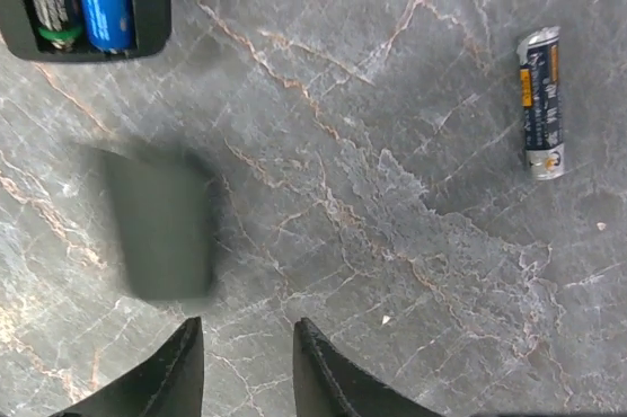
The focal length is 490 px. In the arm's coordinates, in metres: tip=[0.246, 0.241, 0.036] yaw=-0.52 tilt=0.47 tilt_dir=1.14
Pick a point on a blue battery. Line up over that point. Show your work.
Blue battery: pixel (107, 30)
Where the gripper would land: (252, 286)
Error right in the image ≈ -0.031 m
Error up in the image ≈ 0.082 m
Image right, in the arm's axes = (cos(yaw), sin(yaw)) = (cos(-0.52), sin(-0.52)) = (0.868, -0.497)
Image up, in the arm's axes = (-sin(yaw), cos(yaw)) = (0.497, 0.868)
Move = error right × image right + error up × image up = -0.031 × (0.868, -0.497) + 0.082 × (0.497, 0.868) = (0.014, 0.087) m
Target = tip + move = (0.246, 0.241) + (0.014, 0.087) = (0.260, 0.328) m
Length of the move = √(0.014² + 0.087²) = 0.088 m
Lined up before the move (within 0.02 m)? 0.088 ≥ 0.02, so no
